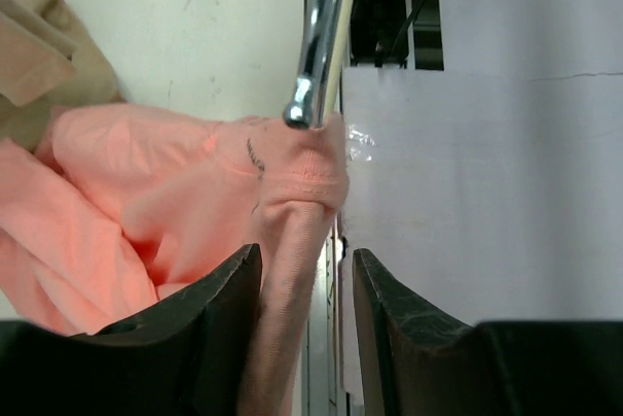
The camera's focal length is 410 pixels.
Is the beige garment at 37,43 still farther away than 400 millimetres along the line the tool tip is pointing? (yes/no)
no
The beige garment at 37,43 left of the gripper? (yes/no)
yes
